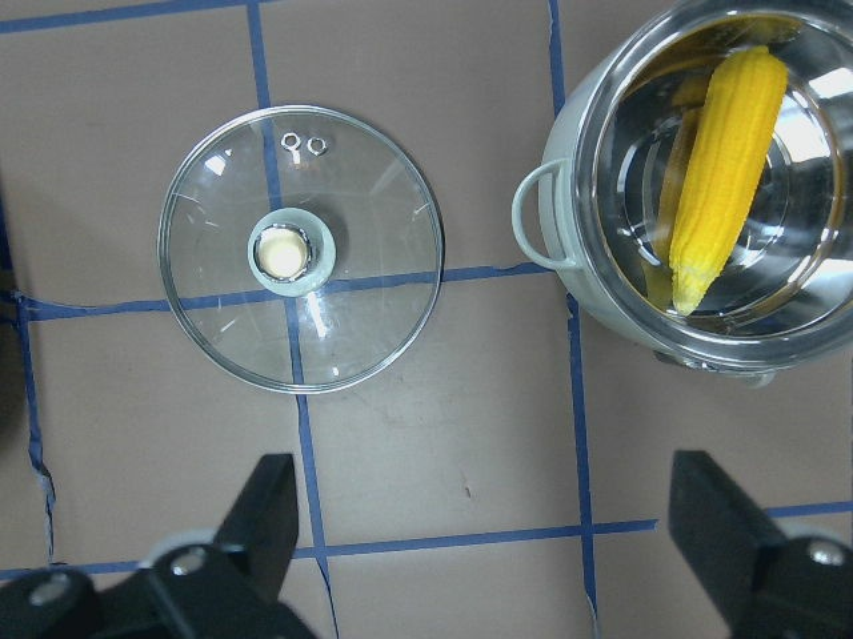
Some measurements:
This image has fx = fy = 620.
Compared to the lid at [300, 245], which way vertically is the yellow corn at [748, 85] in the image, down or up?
Up

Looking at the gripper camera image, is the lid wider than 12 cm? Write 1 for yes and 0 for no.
1

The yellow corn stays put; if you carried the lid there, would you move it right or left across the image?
Right

